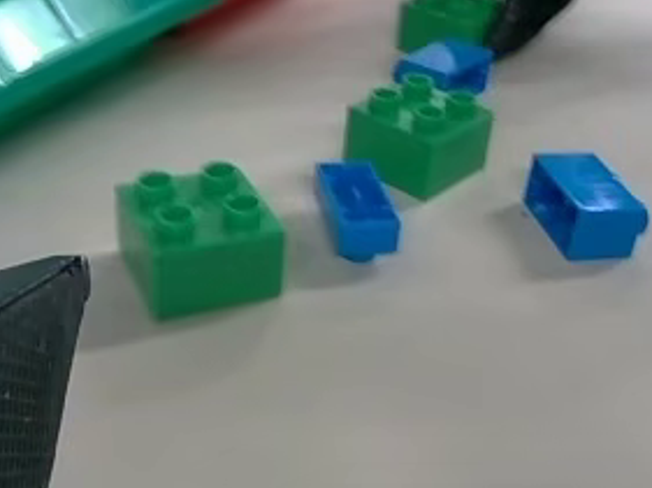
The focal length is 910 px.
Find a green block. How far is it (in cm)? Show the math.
Position in the image: (203, 242)
Endpoints: (123, 252), (278, 221)
Span in pixels = sqrt((278 - 123)**2 + (252 - 221)**2) = 158 px
Real span ~ 3.8 cm
Depth = focal length * real span / span in pixels = 910 * 3.8 / 158 = 21.9 cm
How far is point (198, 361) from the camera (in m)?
0.197
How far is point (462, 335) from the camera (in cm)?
20.9
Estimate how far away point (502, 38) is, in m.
0.345
